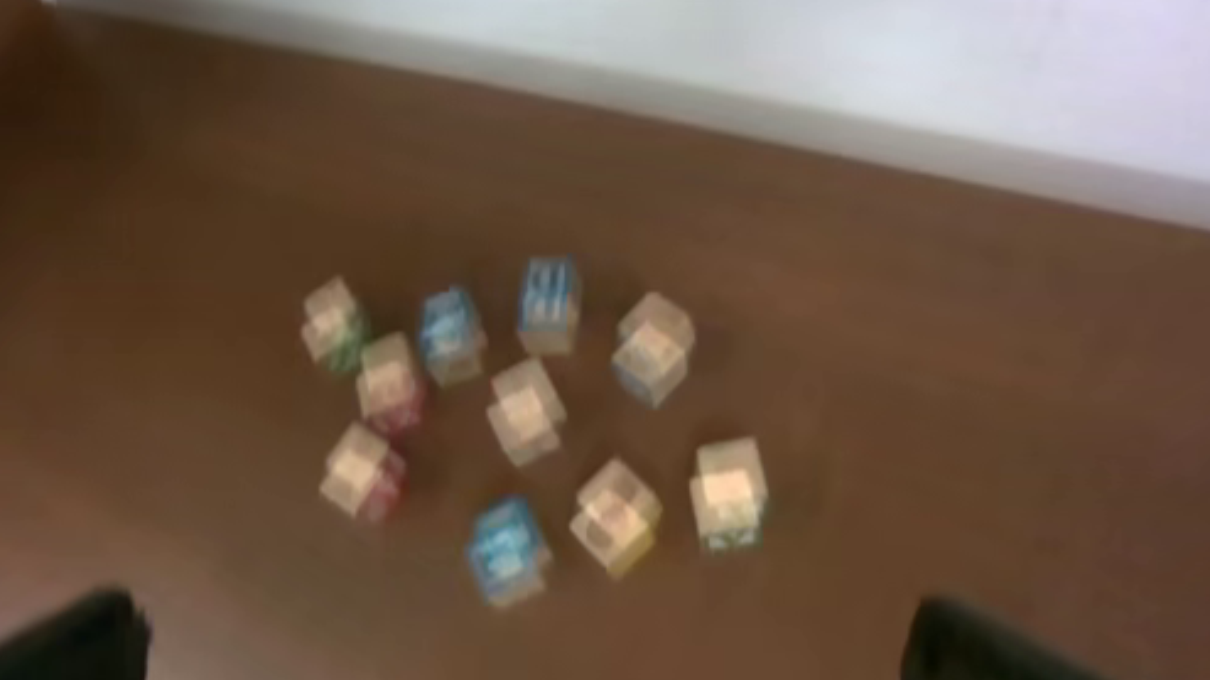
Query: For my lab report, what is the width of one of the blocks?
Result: 4.2 cm
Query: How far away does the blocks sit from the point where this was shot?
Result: 44.7 cm
